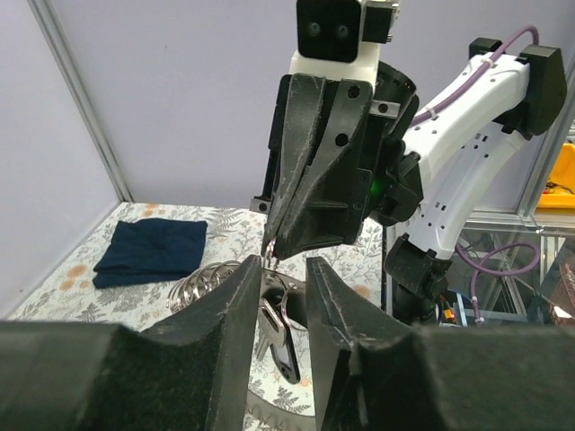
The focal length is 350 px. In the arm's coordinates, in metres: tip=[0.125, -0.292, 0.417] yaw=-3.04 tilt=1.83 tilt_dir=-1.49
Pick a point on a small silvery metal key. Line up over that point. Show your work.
Small silvery metal key: at (272, 328)
Spot straight below the gripper: (283, 285)
Error right in the image ≈ -0.006 m
Error up in the image ≈ -0.011 m
Image right, in the arm's axes = (cos(yaw), sin(yaw)) = (cos(-3.04), sin(-3.04)) = (-0.995, -0.101)
Image up, in the arm's axes = (-sin(yaw), cos(yaw)) = (0.101, -0.995)
Move = error right × image right + error up × image up = -0.006 × (-0.995, -0.101) + (-0.011) × (0.101, -0.995) = (0.005, 0.012) m
New position = tip + move = (0.125, -0.292) + (0.005, 0.012) = (0.130, -0.280) m
Length of the move = √(0.005² + 0.012²) = 0.013 m
Lined up before the move (within 0.02 m)? 0.013 < 0.02, so yes
